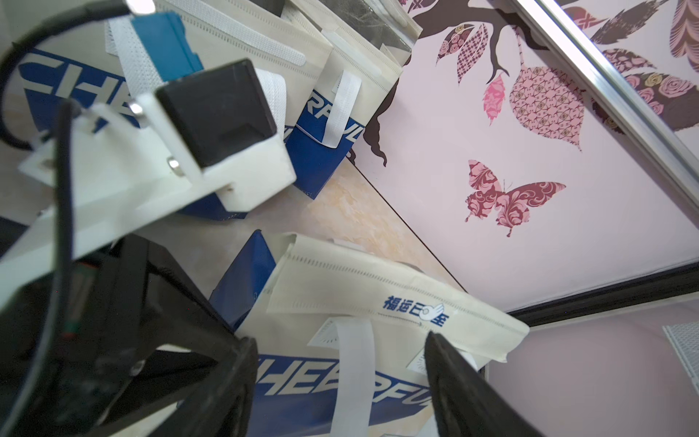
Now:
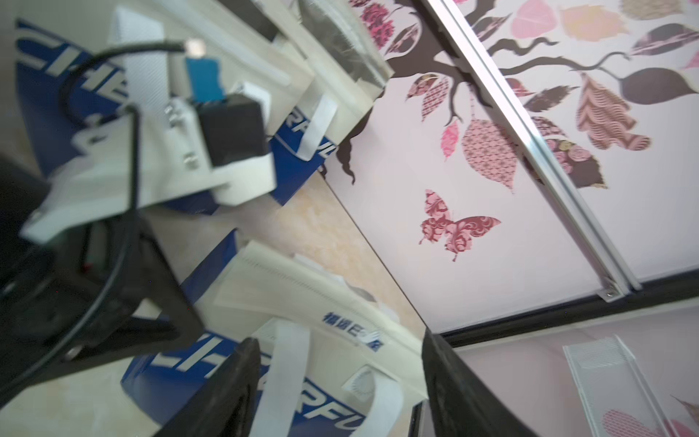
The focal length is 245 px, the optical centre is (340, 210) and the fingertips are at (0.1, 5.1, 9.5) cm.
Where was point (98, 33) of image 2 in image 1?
[96, 44]
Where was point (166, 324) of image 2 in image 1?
[206, 358]
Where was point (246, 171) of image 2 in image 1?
[252, 163]
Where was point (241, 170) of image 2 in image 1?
[244, 164]
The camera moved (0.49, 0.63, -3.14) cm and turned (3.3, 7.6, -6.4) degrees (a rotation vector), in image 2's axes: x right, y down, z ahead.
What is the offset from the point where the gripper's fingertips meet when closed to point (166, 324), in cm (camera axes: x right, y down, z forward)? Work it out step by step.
Same point in image 1: (206, 358)
Lens distortion: small
Corrected for the turn = (206, 358) rotated by (-3.3, -7.6, 6.4) degrees = (134, 373)
Disparity in y = 373 - 324 = 49 px
Pixels from centre = 373 - 210 = 163 px
Depth = (focal length · move down - pixels from centre · move ahead) / disparity = (245 · 0.63 - 163 · (-3.14)) / 49 = (154.35 - (-511.82)) / 49 = 666.17 / 49 = 13.6 cm
Right of the camera ≈ -9.7 cm
Down from the camera ≈ 5.9 cm
Offset = (right, down, depth) - fingertips = (-9.7, 5.9, 13.6) - (0.1, 5.1, 9.5) = (-9.8, 0.8, 4.1) cm
If I closed now, would that point be between the fingertips? no
